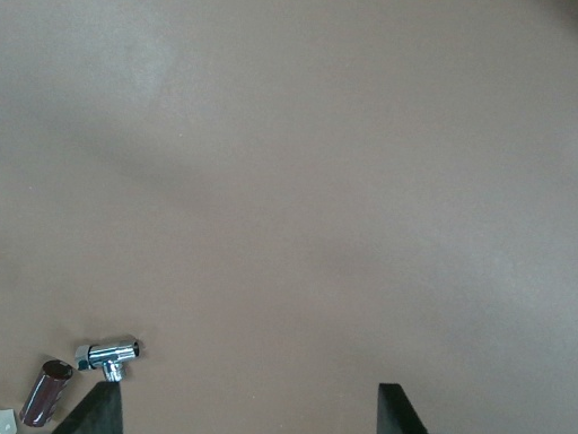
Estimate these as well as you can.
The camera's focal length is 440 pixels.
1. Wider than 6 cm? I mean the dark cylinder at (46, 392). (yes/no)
No.
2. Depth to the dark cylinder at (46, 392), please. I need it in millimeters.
Roughly 426 mm.
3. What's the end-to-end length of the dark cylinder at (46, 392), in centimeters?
Roughly 7.0 cm.
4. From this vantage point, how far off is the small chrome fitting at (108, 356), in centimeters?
Roughly 42.3 cm.
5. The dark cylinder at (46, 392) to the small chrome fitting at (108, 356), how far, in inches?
Roughly 2.9 in.
